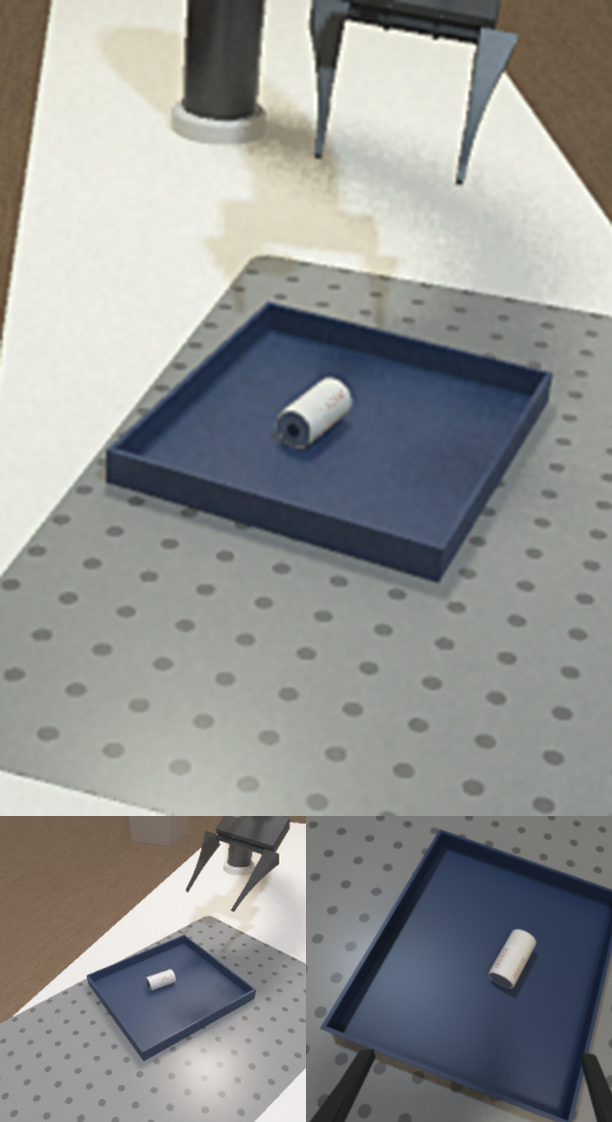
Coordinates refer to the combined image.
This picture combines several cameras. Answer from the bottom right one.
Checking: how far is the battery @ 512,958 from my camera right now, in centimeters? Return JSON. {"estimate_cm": 27.1}
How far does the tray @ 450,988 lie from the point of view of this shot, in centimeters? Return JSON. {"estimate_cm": 29.0}
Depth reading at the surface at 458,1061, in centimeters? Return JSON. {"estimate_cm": 26.7}
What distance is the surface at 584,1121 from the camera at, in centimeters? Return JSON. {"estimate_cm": 24.8}
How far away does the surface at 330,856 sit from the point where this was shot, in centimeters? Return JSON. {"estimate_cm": 35.2}
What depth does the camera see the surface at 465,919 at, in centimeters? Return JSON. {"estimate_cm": 31.6}
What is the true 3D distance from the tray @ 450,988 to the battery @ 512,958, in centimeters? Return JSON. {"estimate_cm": 6.4}
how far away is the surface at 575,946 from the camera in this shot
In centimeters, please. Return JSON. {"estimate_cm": 30.1}
